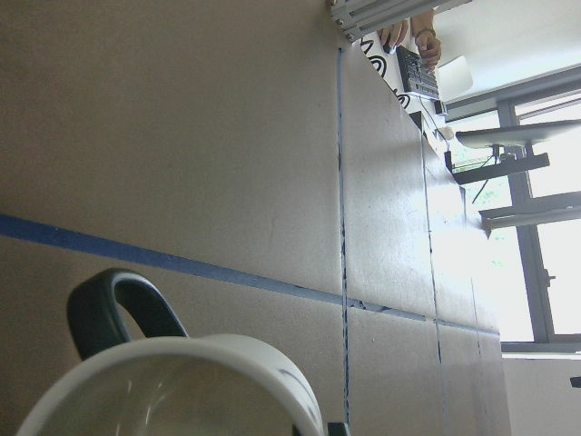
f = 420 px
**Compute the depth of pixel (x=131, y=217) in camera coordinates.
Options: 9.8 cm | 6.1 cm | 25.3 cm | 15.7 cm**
25.3 cm

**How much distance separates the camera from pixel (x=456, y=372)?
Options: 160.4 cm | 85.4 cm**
85.4 cm

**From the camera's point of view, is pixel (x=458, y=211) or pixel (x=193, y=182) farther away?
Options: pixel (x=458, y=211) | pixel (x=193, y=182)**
pixel (x=458, y=211)

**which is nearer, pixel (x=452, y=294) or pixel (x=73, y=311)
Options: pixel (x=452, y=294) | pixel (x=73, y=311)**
pixel (x=73, y=311)

